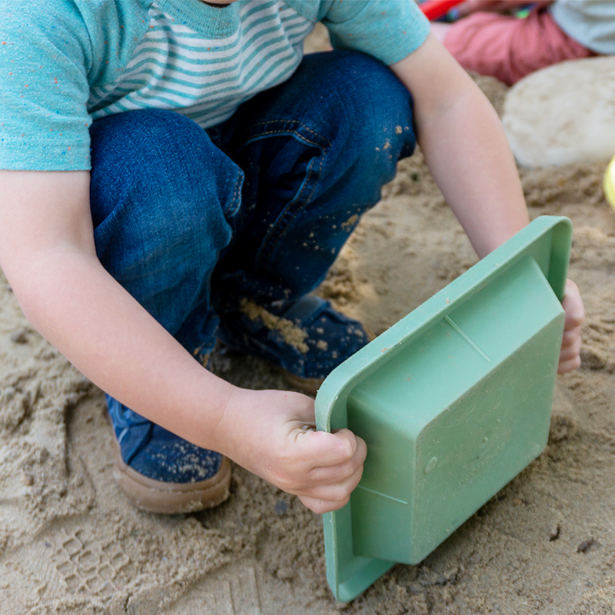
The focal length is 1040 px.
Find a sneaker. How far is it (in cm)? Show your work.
Position in the image: (294, 337)
Edge pixels: (219, 327), (362, 347)
Apparent size = √((362 − 219)² + (347 − 327)²) = 144 px
Actual size ≈ 10.1 cm
Distance from the camera = focal length × actual size ÷ apparent size = 1040 × 10.1 ÷ 144 = 72.9 cm
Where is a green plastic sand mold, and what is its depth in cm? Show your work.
Position in the image: (448, 407)
Edge pixels: (334, 594), (562, 219)
Apparent size = √((562 − 334)² + (594 − 219)²) = 439 px
Actual size ≈ 22.8 cm
Distance from the camera = focal length × actual size ÷ apparent size = 1040 × 22.8 ÷ 439 = 54.0 cm
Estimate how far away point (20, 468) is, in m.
0.648
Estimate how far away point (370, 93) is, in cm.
64.7
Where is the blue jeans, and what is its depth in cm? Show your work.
Position in the image: (244, 192)
Edge pixels: (106, 268), (410, 98)
Apparent size = √((410 − 106)² + (268 − 98)²) = 348 px
Actual size ≈ 21.8 cm
Distance from the camera = focal length × actual size ÷ apparent size = 1040 × 21.8 ÷ 348 = 65.1 cm
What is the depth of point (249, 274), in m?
0.715
